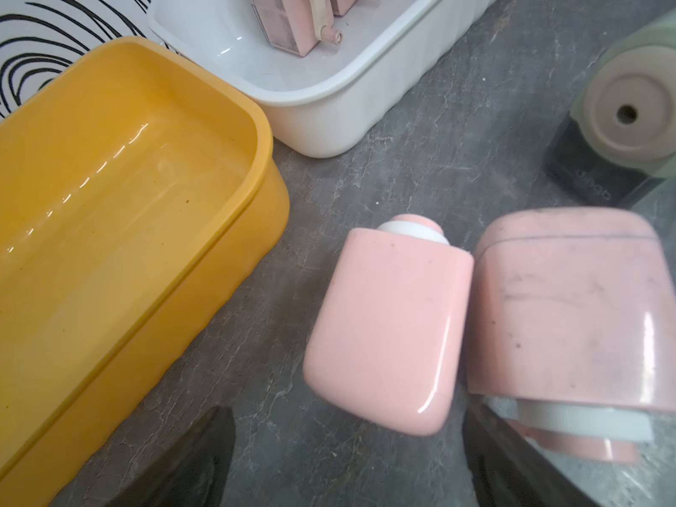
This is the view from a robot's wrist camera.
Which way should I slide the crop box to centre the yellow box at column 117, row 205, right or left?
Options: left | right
left
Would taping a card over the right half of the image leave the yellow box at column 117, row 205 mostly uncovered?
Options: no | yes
yes
